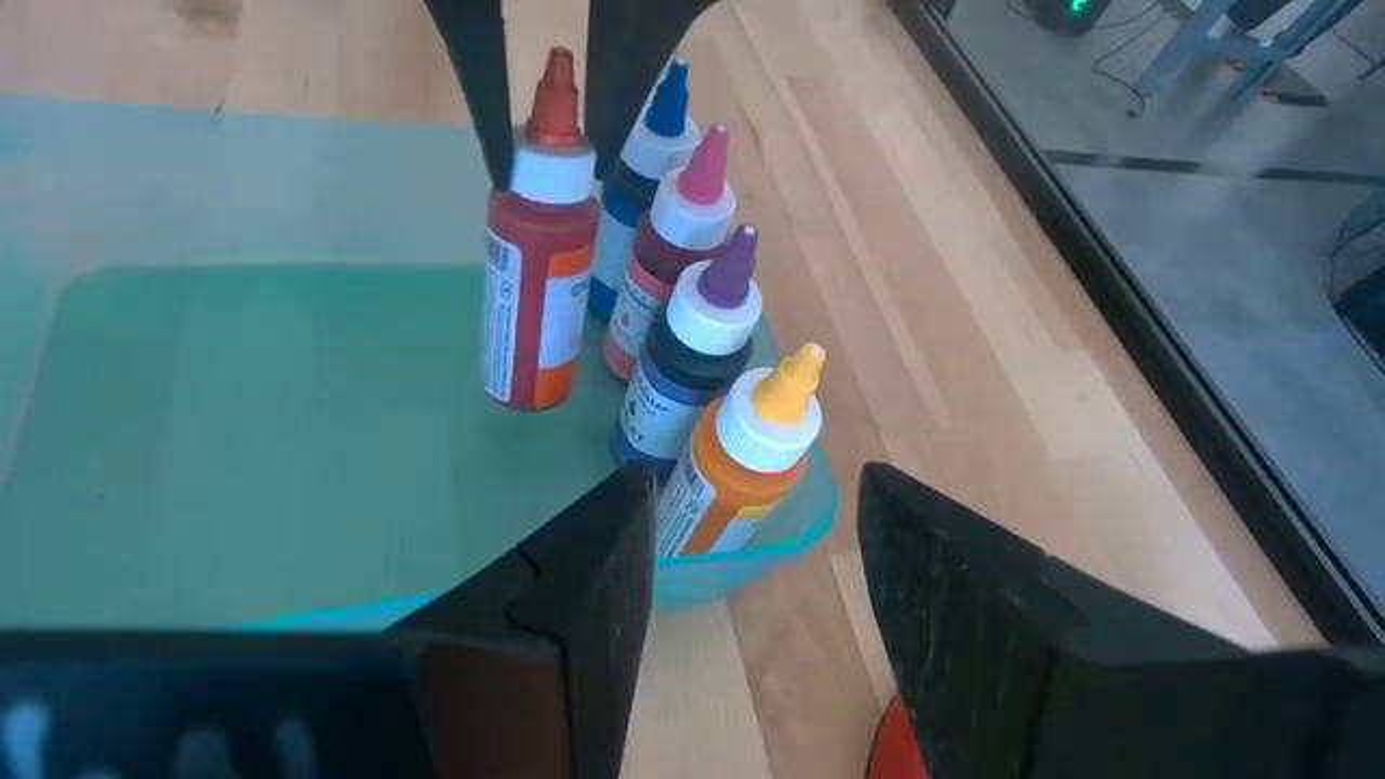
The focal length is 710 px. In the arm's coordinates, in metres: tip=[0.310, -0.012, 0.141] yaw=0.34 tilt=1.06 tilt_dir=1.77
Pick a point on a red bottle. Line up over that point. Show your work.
Red bottle: pixel (542, 219)
Going straight down, the gripper lands at: (607, 739)
Error right in the picture ≈ -0.046 m
Error up in the picture ≈ 0.117 m
Picture right, in the arm's axes = (cos(yaw), sin(yaw)) = (cos(0.34), sin(0.34)) = (0.943, 0.333)
Picture up, in the arm's axes = (-sin(yaw), cos(yaw)) = (-0.333, 0.943)
Move = error right × picture right + error up × picture up = -0.046 × (0.943, 0.333) + 0.117 × (-0.333, 0.943) = (-0.082, 0.095) m
Target = tip + move = (0.310, -0.012) + (-0.082, 0.095) = (0.228, 0.083) m
Length of the move = √((-0.082)² + 0.095²) = 0.125 m
Lined up before moving (within 0.02 m)? 0.125 ≥ 0.02, so no
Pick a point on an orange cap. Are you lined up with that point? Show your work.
Orange cap: pixel (550, 128)
Going straight down, the gripper lands at: (607, 739)
Error right in the picture ≈ -0.047 m
Error up in the picture ≈ 0.131 m
Picture right, in the arm's axes = (cos(yaw), sin(yaw)) = (cos(0.34), sin(0.34)) = (0.943, 0.333)
Picture up, in the arm's axes = (-sin(yaw), cos(yaw)) = (-0.333, 0.943)
Move = error right × picture right + error up × picture up = -0.047 × (0.943, 0.333) + 0.131 × (-0.333, 0.943) = (-0.088, 0.108) m
Target = tip + move = (0.310, -0.012) + (-0.088, 0.108) = (0.222, 0.096) m
Length of the move = √((-0.088)² + 0.108²) = 0.139 m
Lined up (within 0.02 m)? 0.139 ≥ 0.02, so no
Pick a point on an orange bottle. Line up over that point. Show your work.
Orange bottle: pixel (743, 464)
Going straight down, the gripper lands at: (607, 739)
Error right in the picture ≈ 0.022 m
Error up in the picture ≈ 0.055 m
Picture right, in the arm's axes = (cos(yaw), sin(yaw)) = (cos(0.34), sin(0.34)) = (0.943, 0.333)
Picture up, in the arm's axes = (-sin(yaw), cos(yaw)) = (-0.333, 0.943)
Move = error right × picture right + error up × picture up = 0.022 × (0.943, 0.333) + 0.055 × (-0.333, 0.943) = (0.002, 0.059) m
Target = tip + move = (0.310, -0.012) + (0.002, 0.059) = (0.312, 0.047) m
Length of the move = √(0.002² + 0.059²) = 0.059 m
Lined up before moving (within 0.02 m)? 0.059 ≥ 0.02, so no
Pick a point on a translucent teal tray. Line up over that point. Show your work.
Translucent teal tray: pixel (271, 472)
Going straight down, the gripper lands at: (607, 739)
Error right in the picture ≈ -0.125 m
Error up in the picture ≈ 0.075 m
Picture right, in the arm's axes = (cos(yaw), sin(yaw)) = (cos(0.34), sin(0.34)) = (0.943, 0.333)
Picture up, in the arm's axes = (-sin(yaw), cos(yaw)) = (-0.333, 0.943)
Move = error right × picture right + error up × picture up = -0.125 × (0.943, 0.333) + 0.075 × (-0.333, 0.943) = (-0.143, 0.029) m
Target = tip + move = (0.310, -0.012) + (-0.143, 0.029) = (0.167, 0.017) m
Length of the move = √((-0.143)² + 0.029²) = 0.146 m
Lined up before moving (within 0.02 m)? 0.146 ≥ 0.02, so no
